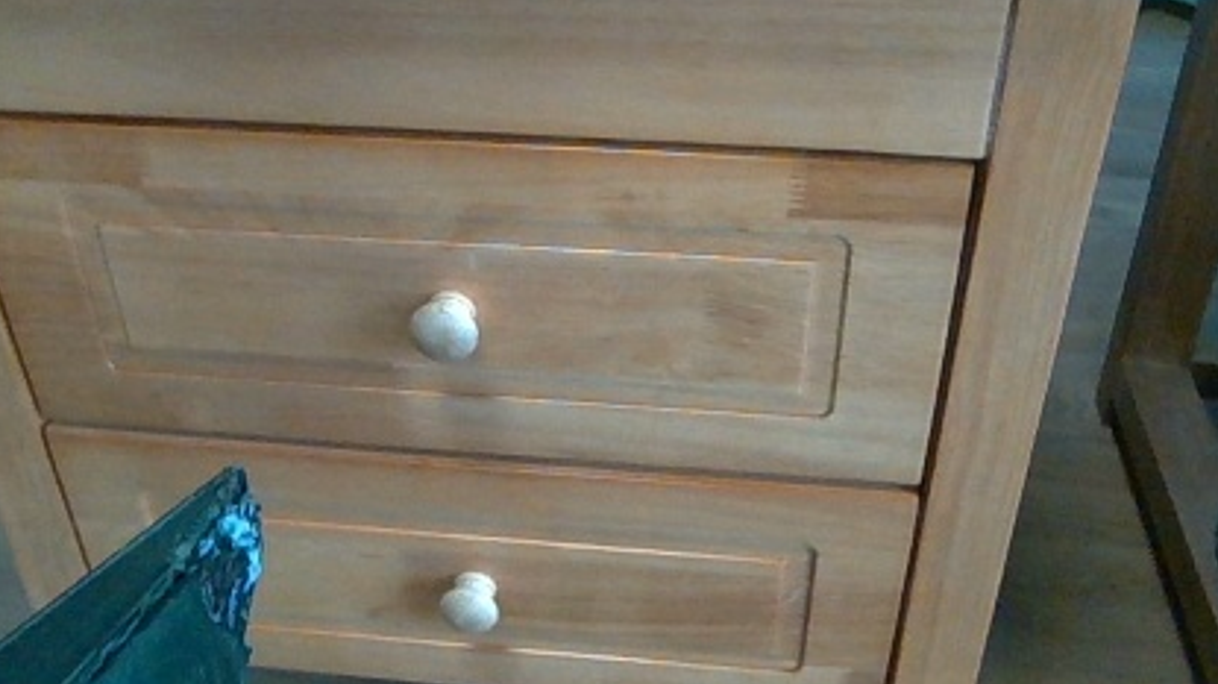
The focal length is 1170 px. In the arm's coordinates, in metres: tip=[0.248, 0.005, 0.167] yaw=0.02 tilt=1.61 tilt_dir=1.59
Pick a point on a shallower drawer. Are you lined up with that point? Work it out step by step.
Shallower drawer: pixel (564, 573)
Spot straight below the gripper: below the picture
Gap right in the picture ≈ -0.040 m
Gap up in the picture ≈ 0.315 m
Picture right, in the arm's axes = (cos(yaw), sin(yaw)) = (cos(0.02), sin(0.02)) = (1.000, 0.020)
Picture up, in the arm's axes = (-sin(yaw), cos(yaw)) = (-0.020, 1.000)
Move = gap right × picture right + gap up × picture up = -0.040 × (1.000, 0.020) + 0.315 × (-0.020, 1.000) = (-0.046, 0.314) m
New position = tip + move = (0.248, 0.005) + (-0.046, 0.314) = (0.202, 0.319) m
Length of the move = √((-0.046)² + 0.314²) = 0.317 m
Lined up (within 0.02 m)? 0.317 ≥ 0.02, so no
